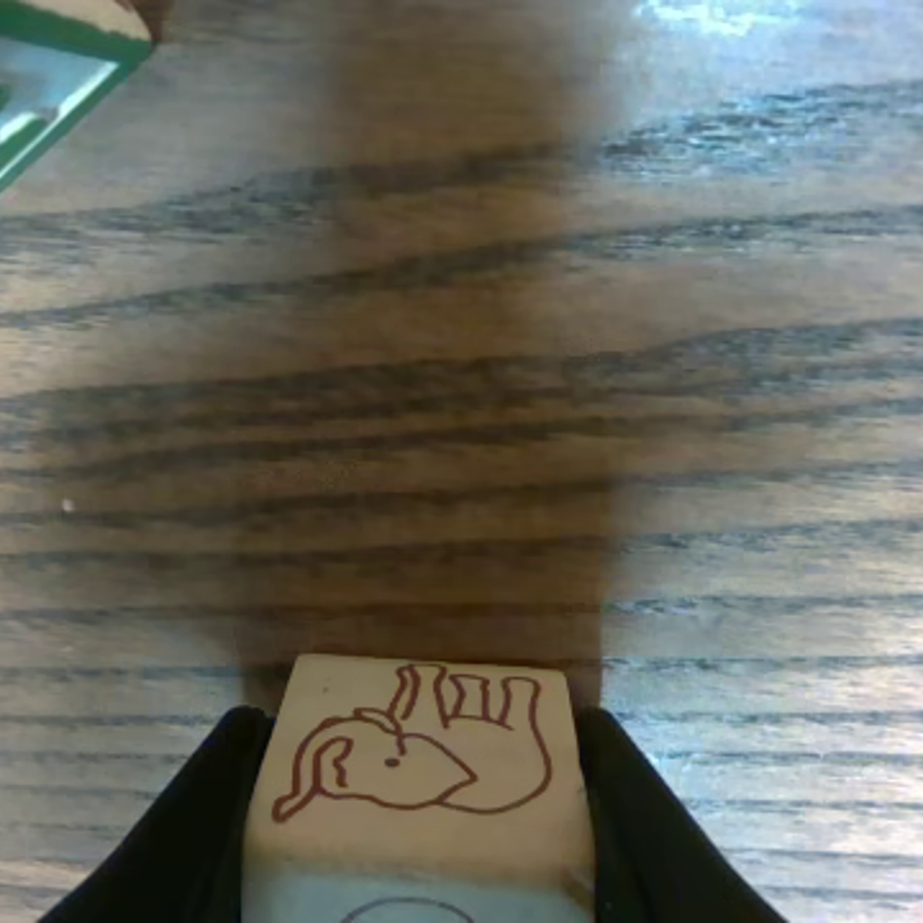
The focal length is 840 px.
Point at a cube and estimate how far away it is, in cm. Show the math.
Location: (421, 806)
Endpoints: (255, 789), (583, 789)
Span in the image = 583 - 255 = 328 px
Real span ~ 3.0 cm
Distance = focal length * real span / span in the image = 840 * 3.0 / 328 = 7.7 cm
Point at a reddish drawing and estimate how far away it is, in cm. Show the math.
Location: (403, 755)
Endpoints: (301, 745), (542, 736)
Span in the image = sqrt((542 - 301)**2 + (745 - 736)**2) = 241 px
Real span ~ 2.4 cm
Distance = focal length * real span / span in the image = 840 * 2.4 / 241 = 8.4 cm
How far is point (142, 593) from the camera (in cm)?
9.7
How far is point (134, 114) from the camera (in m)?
0.078
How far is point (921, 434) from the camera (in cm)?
8.2
